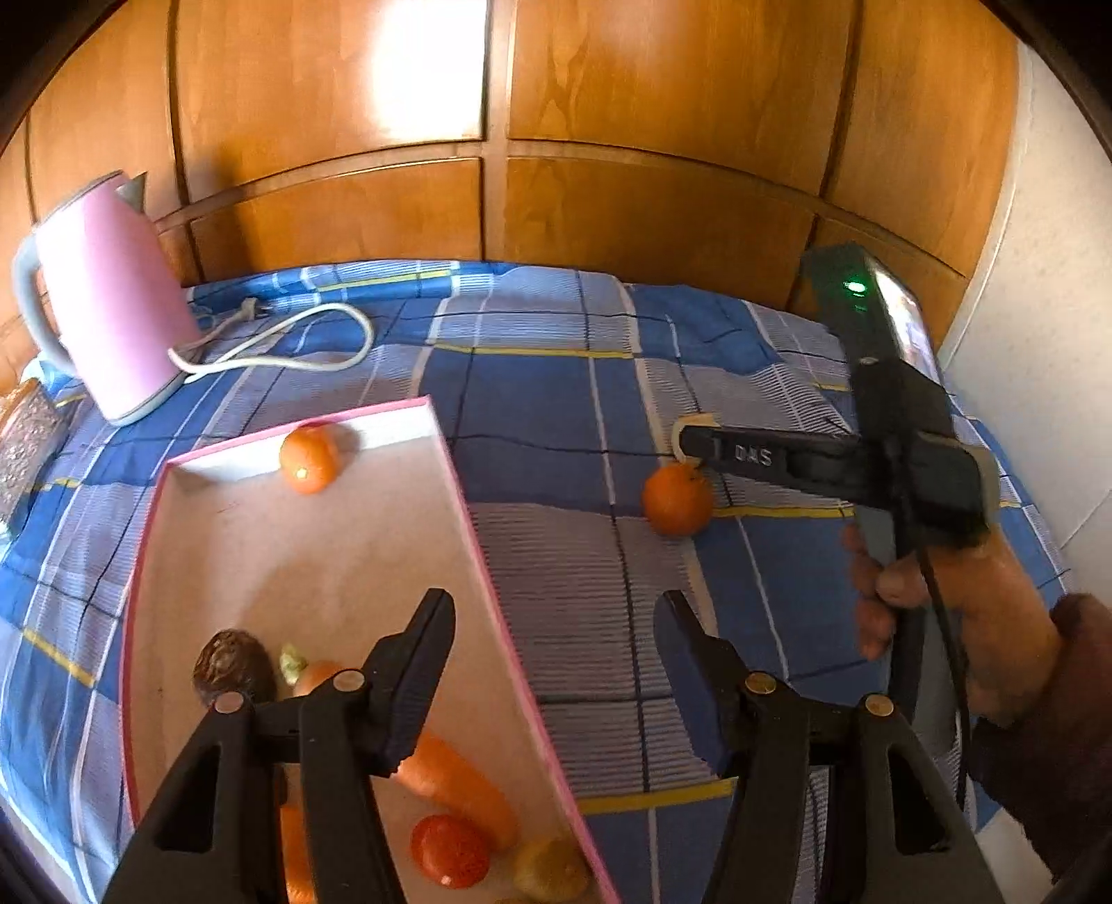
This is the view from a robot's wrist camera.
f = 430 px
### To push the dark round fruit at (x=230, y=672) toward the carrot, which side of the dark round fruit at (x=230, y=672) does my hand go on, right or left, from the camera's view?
left

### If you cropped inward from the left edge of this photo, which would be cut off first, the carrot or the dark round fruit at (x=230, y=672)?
the dark round fruit

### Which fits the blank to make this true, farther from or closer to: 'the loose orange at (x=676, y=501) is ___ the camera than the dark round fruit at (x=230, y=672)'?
farther from

